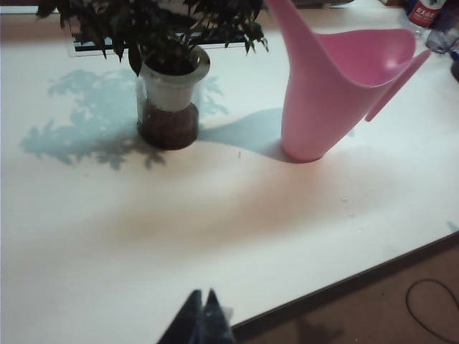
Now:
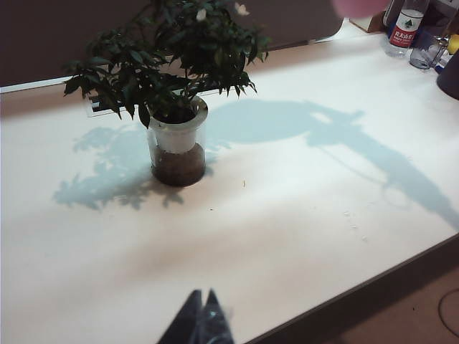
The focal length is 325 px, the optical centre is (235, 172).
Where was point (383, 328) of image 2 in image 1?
[352, 309]
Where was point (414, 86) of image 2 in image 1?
[428, 70]
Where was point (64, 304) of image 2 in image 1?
[24, 268]
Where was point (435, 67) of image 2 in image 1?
[452, 53]
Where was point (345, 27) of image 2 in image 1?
out of view
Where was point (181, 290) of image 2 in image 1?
[158, 266]
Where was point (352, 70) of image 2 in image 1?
hidden
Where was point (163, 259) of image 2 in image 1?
[141, 228]
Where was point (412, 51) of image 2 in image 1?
[430, 32]
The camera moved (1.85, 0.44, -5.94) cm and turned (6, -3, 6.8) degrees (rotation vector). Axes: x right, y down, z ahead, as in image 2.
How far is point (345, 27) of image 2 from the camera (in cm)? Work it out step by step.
In image 1: out of view, so can't triangulate
Depth by eye ≈ 119.2 cm
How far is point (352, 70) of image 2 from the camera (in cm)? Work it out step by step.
In image 1: hidden, so can't triangulate
Depth by eye ≈ 97.0 cm
